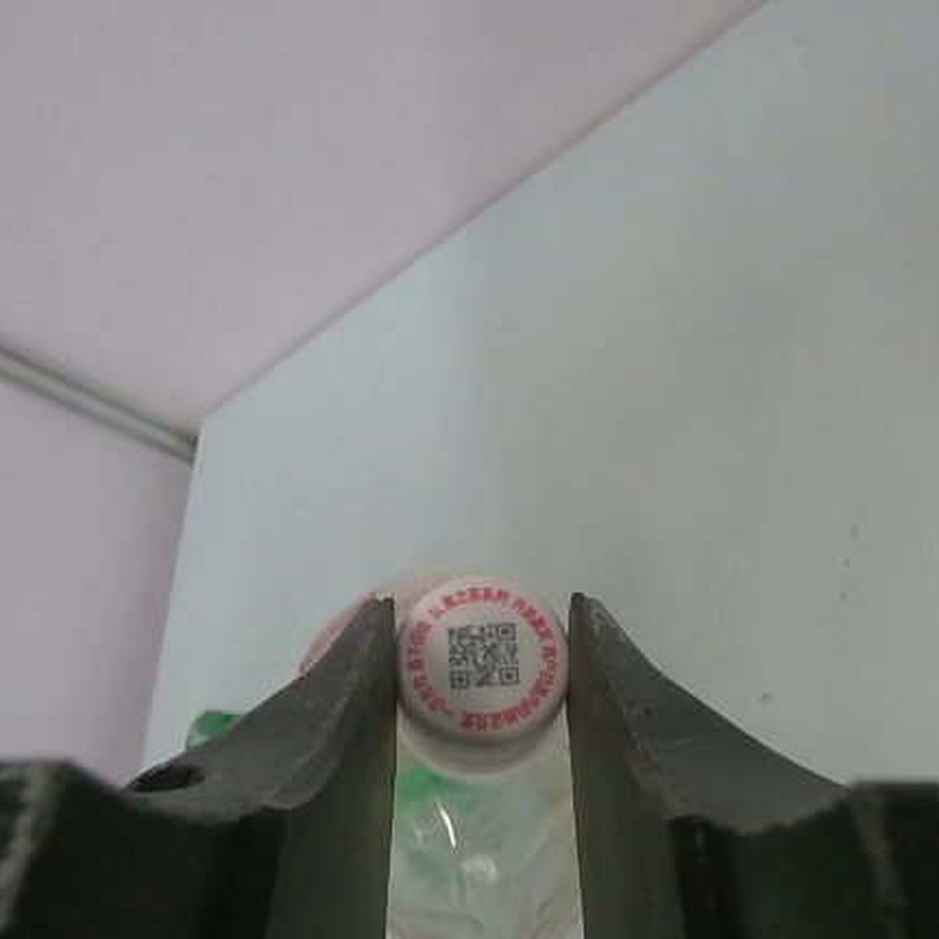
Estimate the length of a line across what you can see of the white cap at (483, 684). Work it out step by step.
Actual size ≈ 3.2 cm
Endpoints: (483, 576), (483, 774)
Apparent size = 774 − 576 = 198 px
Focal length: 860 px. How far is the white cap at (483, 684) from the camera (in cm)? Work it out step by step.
Distance = focal length × actual size ÷ apparent size = 860 × 3.2 ÷ 198 = 13.9 cm
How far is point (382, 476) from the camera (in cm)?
65.8
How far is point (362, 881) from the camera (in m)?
0.102
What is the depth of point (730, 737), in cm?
9.0
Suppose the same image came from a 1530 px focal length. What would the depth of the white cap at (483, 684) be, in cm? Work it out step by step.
Distance = focal length × actual size ÷ apparent size = 1530 × 3.2 ÷ 198 = 24.7 cm
